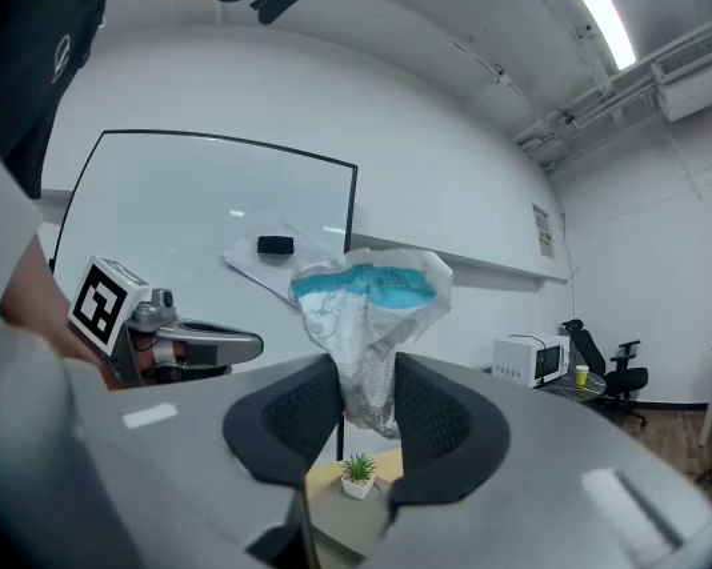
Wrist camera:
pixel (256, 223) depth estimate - 0.61 meters
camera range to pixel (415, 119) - 1.11 meters
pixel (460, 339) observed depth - 1.22 meters
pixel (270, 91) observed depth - 0.80 meters
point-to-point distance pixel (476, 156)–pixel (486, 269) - 0.95 meters
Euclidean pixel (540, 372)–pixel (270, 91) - 2.19 meters
